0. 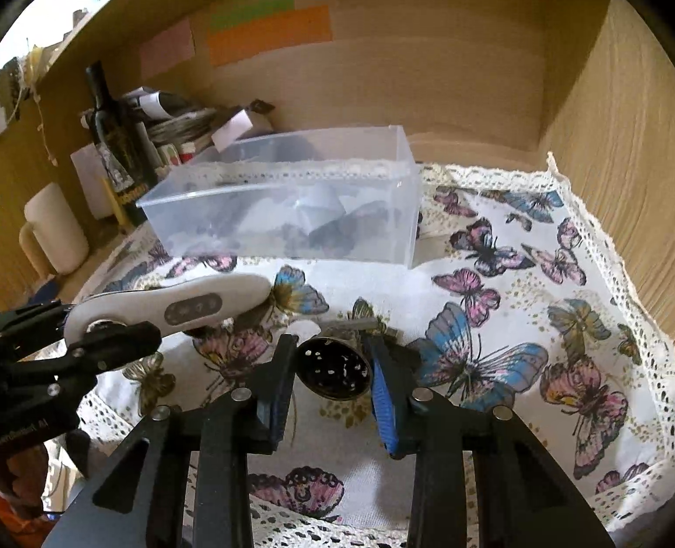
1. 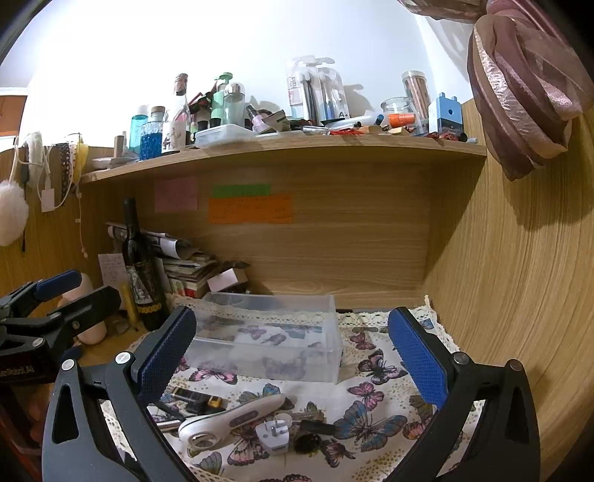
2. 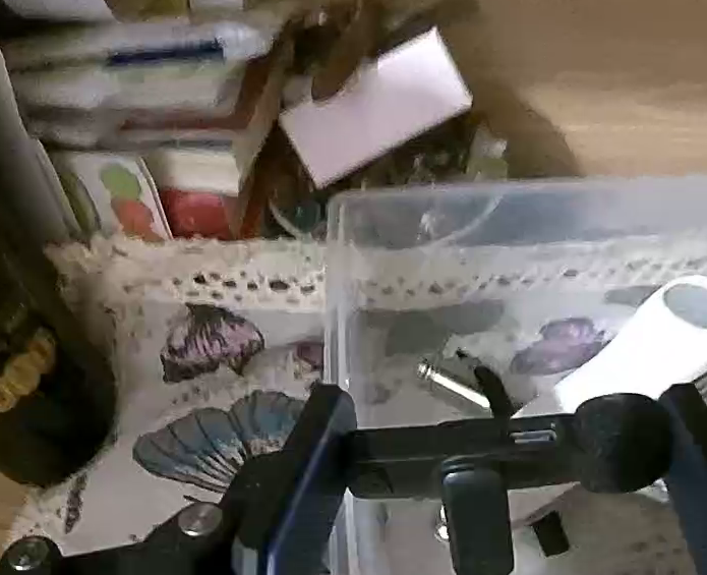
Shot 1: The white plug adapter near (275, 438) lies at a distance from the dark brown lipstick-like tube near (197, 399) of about 131 millimeters.
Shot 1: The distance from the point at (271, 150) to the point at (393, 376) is 378 millimeters.
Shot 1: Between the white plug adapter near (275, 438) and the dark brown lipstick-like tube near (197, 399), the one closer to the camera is the white plug adapter.
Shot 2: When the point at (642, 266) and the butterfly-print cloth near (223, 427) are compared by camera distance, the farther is the point at (642, 266).
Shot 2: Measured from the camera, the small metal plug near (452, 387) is 226 millimeters away.
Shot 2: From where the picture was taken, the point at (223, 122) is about 207 millimeters away.
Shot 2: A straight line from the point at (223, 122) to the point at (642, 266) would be 192 millimeters long.
